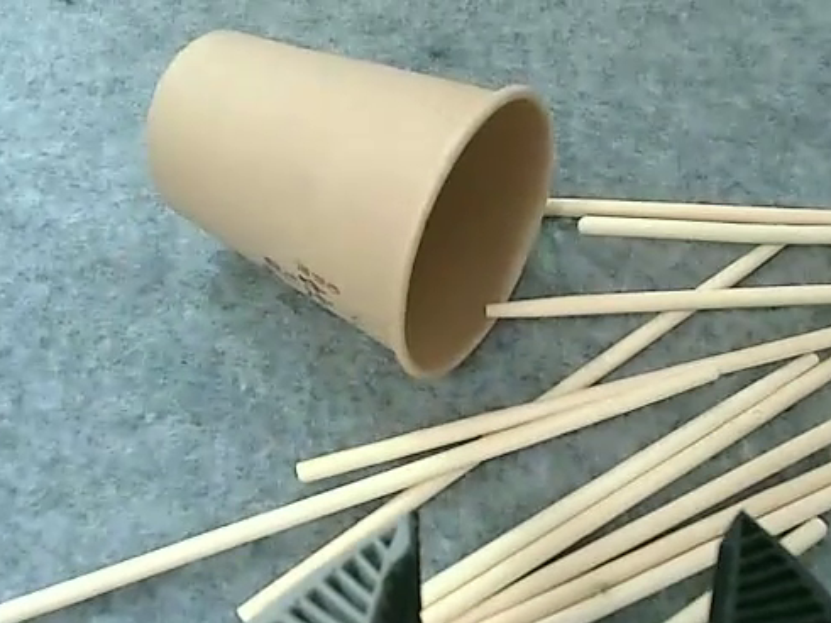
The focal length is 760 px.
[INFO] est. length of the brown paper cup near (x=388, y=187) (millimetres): 90
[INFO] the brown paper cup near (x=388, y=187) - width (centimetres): 5
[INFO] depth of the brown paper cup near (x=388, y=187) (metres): 0.14
